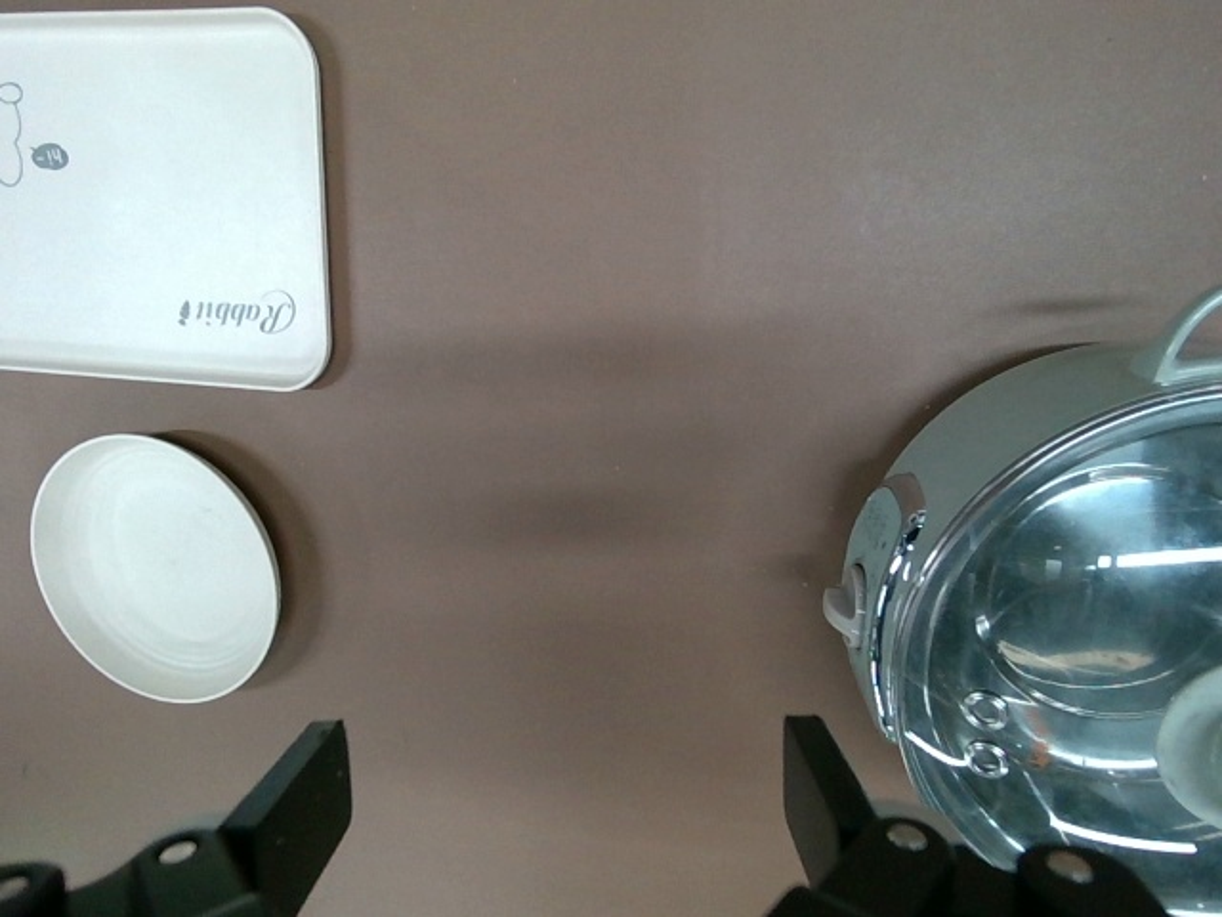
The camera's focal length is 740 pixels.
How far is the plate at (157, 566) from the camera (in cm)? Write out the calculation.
True size ≈ 19.9 cm
Edges: (68, 451), (243, 683)
Size in the image = √((243 − 68)² + (683 − 451)²) = 291 px
Depth = focal length × true size / size in the image = 740 × 19.9 / 291 = 50.6 cm
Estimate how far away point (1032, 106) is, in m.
0.354
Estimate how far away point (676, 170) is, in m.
0.396
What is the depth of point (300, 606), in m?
0.518
